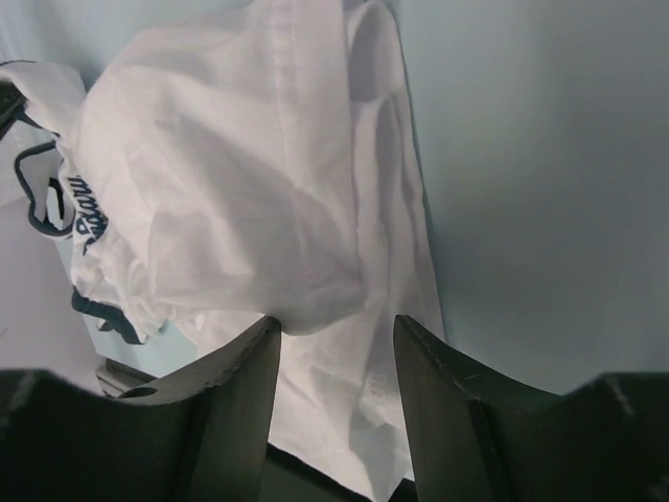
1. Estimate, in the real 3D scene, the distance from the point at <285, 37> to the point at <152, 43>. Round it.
Approximately 0.06 m.
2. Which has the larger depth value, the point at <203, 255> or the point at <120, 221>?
Probably the point at <120, 221>.
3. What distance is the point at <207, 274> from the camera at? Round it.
Roughly 0.15 m from the viewpoint.
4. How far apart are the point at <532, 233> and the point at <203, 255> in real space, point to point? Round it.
It's about 0.11 m.
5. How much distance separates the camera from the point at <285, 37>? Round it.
The camera is 0.13 m from the point at <285, 37>.
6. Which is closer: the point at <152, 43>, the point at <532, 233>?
The point at <532, 233> is closer to the camera.
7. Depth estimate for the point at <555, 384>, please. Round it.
About 0.14 m from the camera.
